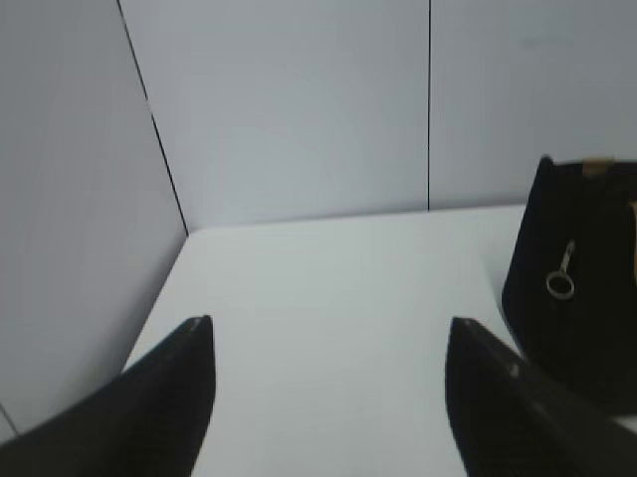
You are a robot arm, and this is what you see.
Operator: Tell me how far into the scene the side wall at x=71, y=198 sits, measured from the camera.
Robot: 511 mm
Operator: Tell me how far into the scene pixel x=377, y=30 sits, measured from the camera.
Robot: 638 mm
Operator: Tell me how far into the scene pixel x=225, y=84 sits, measured from the camera.
Robot: 684 mm
Operator: Tell me how far into the scene pixel x=140, y=462 sits, measured from the camera.
Robot: 77 mm
Operator: Tell me how far into the scene pixel x=482, y=430 sits, measured from the camera.
Robot: 96 mm
Operator: Tell me how far into the scene pixel x=617, y=338 sits, measured from the camera.
Robot: 390 mm
